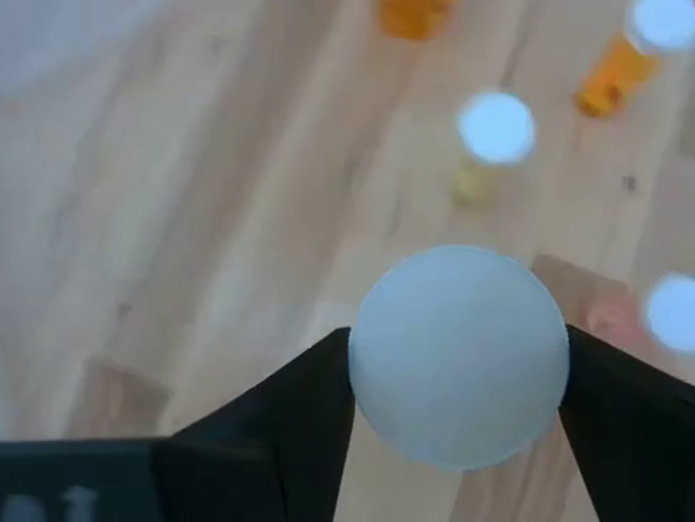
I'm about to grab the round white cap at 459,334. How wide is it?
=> 4.4 centimeters
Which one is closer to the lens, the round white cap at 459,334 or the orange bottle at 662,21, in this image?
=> the round white cap
